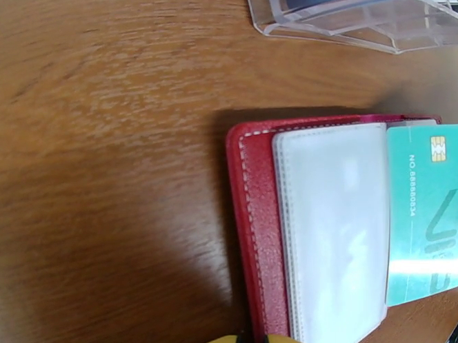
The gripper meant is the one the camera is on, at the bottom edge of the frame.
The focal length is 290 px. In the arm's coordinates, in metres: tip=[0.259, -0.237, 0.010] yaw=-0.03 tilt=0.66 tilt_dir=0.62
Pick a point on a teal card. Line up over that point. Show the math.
Teal card: pixel (428, 215)
Where the gripper would land: (257, 335)
Error right in the picture ≈ 0.073 m
Error up in the picture ≈ 0.039 m
Picture right, in the arm's axes = (cos(yaw), sin(yaw)) = (cos(-0.03), sin(-0.03)) = (1.000, -0.030)
Picture up, in the arm's axes = (-sin(yaw), cos(yaw)) = (0.030, 1.000)
Move = error right × picture right + error up × picture up = 0.073 × (1.000, -0.030) + 0.039 × (0.030, 1.000) = (0.074, 0.037) m
Goal = tip + move = (0.259, -0.237) + (0.074, 0.037) = (0.333, -0.200) m
Distance to move = √(0.074² + 0.037²) = 0.083 m
Lined up before moving (within 0.02 m)? 0.083 ≥ 0.02, so no
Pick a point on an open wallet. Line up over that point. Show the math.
Open wallet: pixel (259, 207)
Where the gripper would land: (257, 335)
Error right in the picture ≈ -0.005 m
Error up in the picture ≈ 0.047 m
Picture right, in the arm's axes = (cos(yaw), sin(yaw)) = (cos(-0.03), sin(-0.03)) = (1.000, -0.030)
Picture up, in the arm's axes = (-sin(yaw), cos(yaw)) = (0.030, 1.000)
Move = error right × picture right + error up × picture up = -0.005 × (1.000, -0.030) + 0.047 × (0.030, 1.000) = (-0.004, 0.047) m
Goal = tip + move = (0.259, -0.237) + (-0.004, 0.047) = (0.255, -0.190) m
Distance to move = √((-0.004)² + 0.047²) = 0.047 m
Lined up before moving (within 0.02 m)? 0.047 ≥ 0.02, so no
